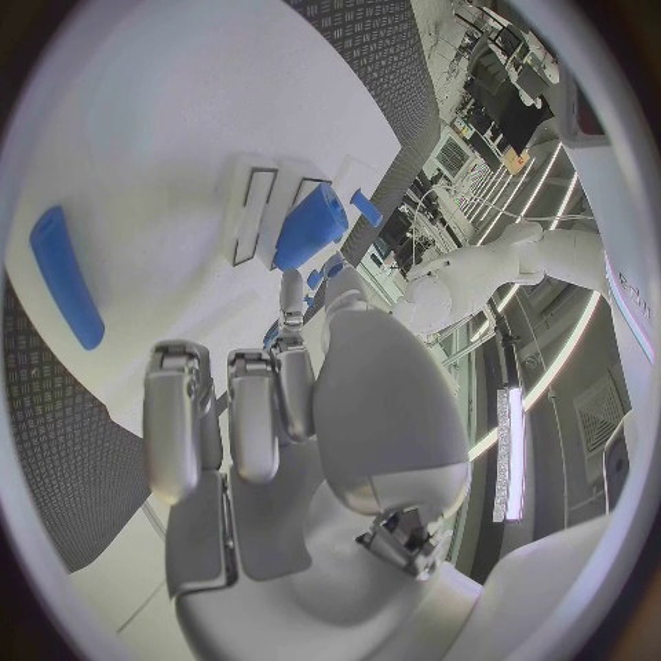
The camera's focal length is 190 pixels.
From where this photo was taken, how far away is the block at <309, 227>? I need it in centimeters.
11.9 centimeters or so.

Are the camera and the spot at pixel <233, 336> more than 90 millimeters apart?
yep

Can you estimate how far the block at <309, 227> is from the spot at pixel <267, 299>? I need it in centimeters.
Just about 13.4 centimeters.

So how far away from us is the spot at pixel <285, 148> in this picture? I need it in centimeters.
It's roughly 9.2 centimeters from the lens.

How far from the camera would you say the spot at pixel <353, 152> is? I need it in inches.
Roughly 5.8 inches from the viewpoint.

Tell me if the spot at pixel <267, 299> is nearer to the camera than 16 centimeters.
nope

